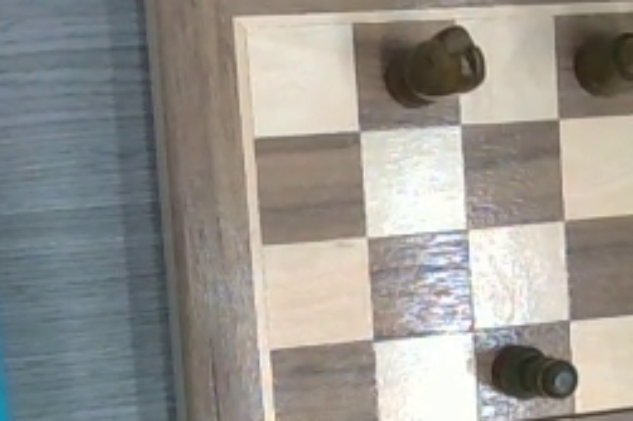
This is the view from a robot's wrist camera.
With the gripper camera view in mind, would the board square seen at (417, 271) be wider than 15 millimeters? -> Yes.
Which way sideways should the board square move so that it sits halfway across the photo horizontally? -> Left.
